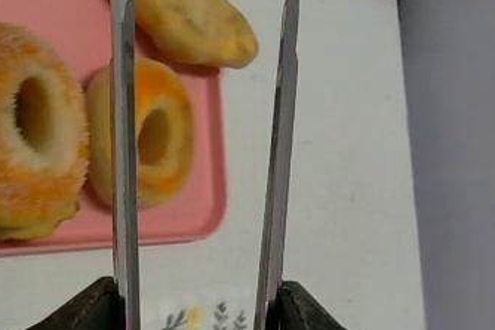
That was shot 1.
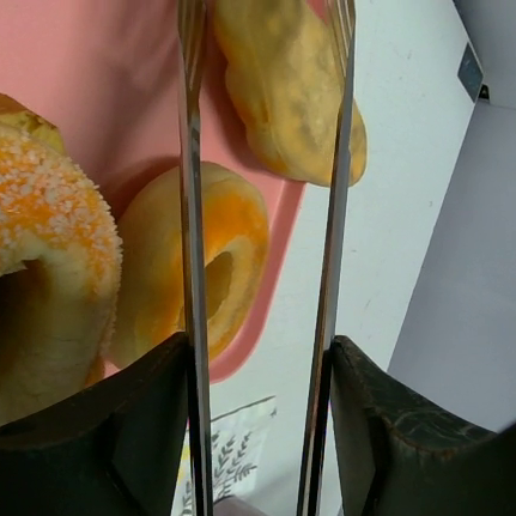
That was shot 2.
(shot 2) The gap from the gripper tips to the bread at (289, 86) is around 4.6 in.
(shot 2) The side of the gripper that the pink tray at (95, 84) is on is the left.
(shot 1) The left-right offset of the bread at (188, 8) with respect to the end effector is 0.7 in left.
